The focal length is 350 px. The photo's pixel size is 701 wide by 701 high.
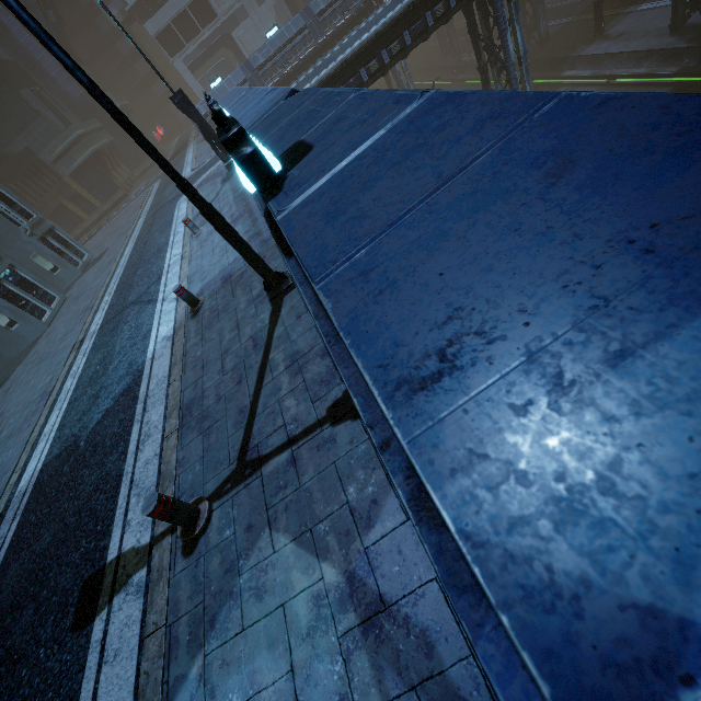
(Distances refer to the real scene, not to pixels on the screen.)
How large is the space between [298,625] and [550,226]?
3127 mm

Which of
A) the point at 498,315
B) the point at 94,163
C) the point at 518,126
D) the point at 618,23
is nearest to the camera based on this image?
the point at 498,315

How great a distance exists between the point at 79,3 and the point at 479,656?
7743 centimetres

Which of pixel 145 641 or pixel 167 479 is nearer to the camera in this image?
pixel 145 641

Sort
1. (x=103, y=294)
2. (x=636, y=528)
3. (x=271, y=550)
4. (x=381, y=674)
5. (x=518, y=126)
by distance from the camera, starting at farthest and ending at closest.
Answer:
(x=103, y=294) → (x=271, y=550) → (x=381, y=674) → (x=518, y=126) → (x=636, y=528)

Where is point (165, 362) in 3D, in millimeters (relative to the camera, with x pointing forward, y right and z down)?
(6914, -3641, 227)

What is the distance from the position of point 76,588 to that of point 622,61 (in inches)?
1611

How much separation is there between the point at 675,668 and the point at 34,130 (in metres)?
46.4

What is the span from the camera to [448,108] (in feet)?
5.80

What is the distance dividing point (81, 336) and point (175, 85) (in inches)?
2950

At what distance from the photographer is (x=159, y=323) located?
8367 millimetres

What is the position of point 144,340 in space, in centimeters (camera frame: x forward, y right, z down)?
(827, -487, -25)

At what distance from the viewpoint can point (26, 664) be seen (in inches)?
157

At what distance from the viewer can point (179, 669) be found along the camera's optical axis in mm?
2979

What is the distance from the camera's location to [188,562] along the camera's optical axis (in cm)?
361

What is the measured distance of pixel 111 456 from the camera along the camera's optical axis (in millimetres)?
5805

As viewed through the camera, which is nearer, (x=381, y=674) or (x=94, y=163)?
(x=381, y=674)

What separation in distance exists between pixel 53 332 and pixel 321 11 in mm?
29576

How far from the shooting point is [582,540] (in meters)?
0.55

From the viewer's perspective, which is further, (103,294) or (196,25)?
(196,25)

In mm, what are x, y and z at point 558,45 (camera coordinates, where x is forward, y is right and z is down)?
(32312, 19135, -28122)

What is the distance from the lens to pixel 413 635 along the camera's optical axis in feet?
7.42

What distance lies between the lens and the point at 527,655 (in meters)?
0.51
